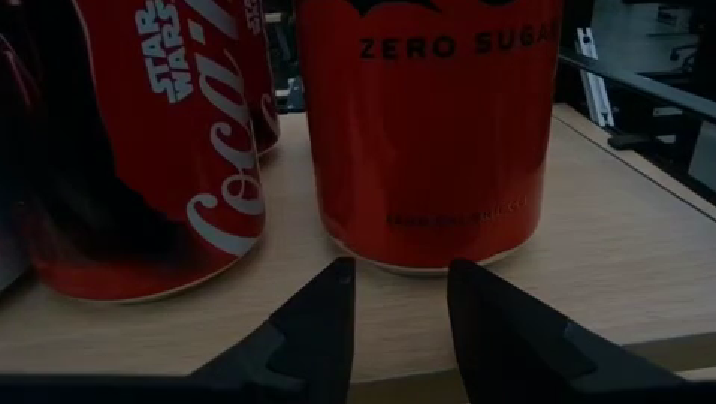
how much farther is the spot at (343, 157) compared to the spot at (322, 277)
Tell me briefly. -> By about 2.8 cm.
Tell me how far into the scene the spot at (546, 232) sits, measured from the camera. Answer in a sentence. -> The spot at (546, 232) sits about 15.6 cm away.
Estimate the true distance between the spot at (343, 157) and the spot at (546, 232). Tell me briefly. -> Straight line: 7.7 cm.
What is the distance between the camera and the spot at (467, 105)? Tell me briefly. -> 10.5 cm or so.
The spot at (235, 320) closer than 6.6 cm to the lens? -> no
